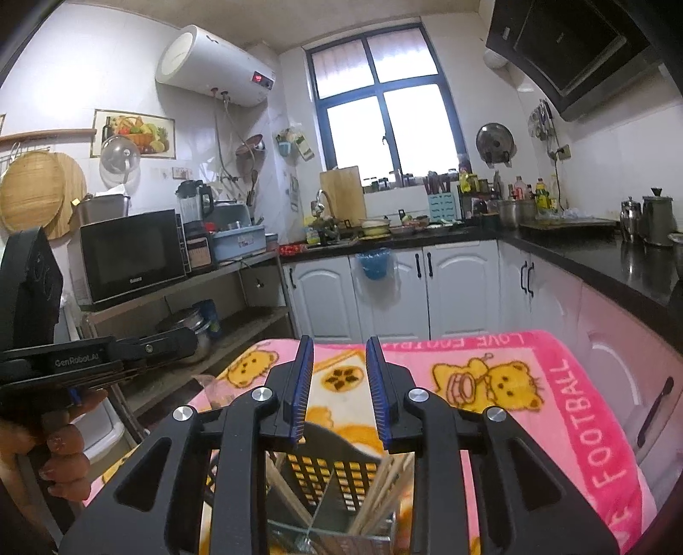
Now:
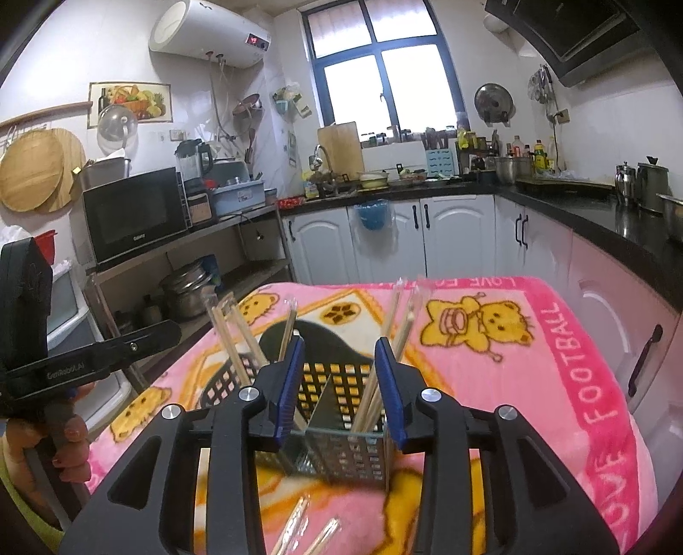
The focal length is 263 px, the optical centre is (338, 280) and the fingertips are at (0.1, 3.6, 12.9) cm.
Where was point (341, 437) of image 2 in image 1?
[346, 537]
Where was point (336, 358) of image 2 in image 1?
[339, 456]
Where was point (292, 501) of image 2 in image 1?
out of view
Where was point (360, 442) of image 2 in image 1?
[366, 542]
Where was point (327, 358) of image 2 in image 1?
[330, 455]
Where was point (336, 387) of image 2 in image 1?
[340, 479]
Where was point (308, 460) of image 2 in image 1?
[311, 541]
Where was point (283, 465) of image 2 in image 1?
[283, 545]
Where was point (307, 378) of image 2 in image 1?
[309, 470]
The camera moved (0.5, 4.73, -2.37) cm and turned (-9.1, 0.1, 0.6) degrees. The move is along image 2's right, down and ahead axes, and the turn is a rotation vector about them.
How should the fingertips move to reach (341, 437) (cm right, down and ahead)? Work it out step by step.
Match in image 1: (346, 537)
Lens distortion: too large to triangulate
Depth by eye ≈ 17.0 cm
Right of the camera ≈ 0.2 cm
Down from the camera ≈ 11.7 cm
From the fingertips = (right, down, depth) - fingertips = (0.2, 11.7, 17.0) - (0.1, 3.6, 12.9) = (0.1, 8.1, 4.1) cm
Is that point where the fingertips would close? no
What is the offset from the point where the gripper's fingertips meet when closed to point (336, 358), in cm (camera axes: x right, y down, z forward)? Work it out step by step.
Match in image 1: (339, 456)
Lens distortion: too large to triangulate
Depth by eye ≈ 23.1 cm
Right of the camera ≈ -0.2 cm
Down from the camera ≈ 7.1 cm
From the fingertips = (right, down, depth) - fingertips = (-0.2, 7.1, 23.1) - (0.1, 3.6, 12.9) = (-0.3, 3.5, 10.2) cm
Is that point where the fingertips would close? no
